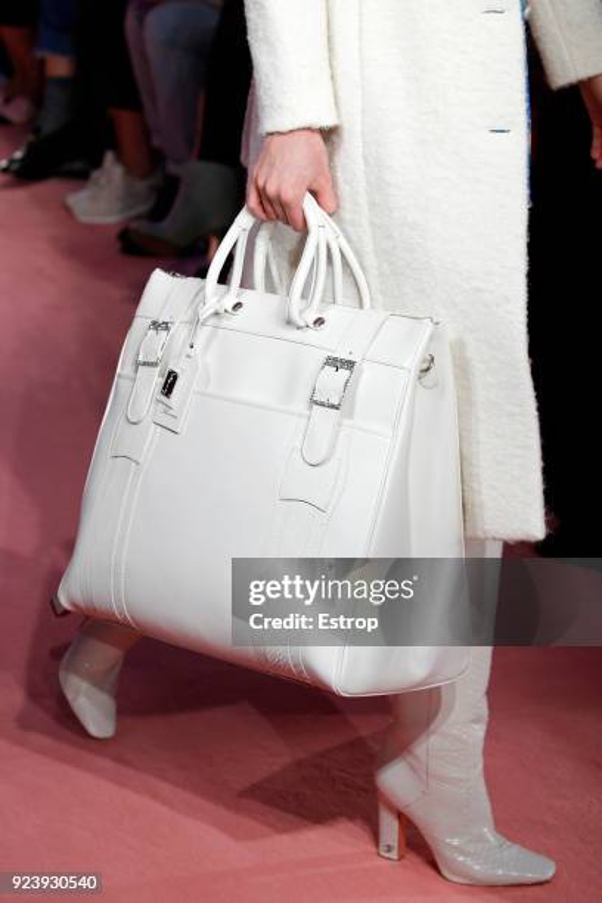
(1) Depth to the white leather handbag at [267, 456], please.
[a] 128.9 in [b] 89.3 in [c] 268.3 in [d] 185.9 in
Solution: b
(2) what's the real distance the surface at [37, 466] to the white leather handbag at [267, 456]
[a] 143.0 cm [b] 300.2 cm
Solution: a
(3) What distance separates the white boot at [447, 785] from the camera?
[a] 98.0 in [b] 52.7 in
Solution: a
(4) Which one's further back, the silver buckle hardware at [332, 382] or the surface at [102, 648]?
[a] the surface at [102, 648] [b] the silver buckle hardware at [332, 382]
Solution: a
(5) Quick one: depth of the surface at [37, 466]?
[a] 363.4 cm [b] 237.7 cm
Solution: a
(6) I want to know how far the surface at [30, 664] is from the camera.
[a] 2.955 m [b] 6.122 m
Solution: a
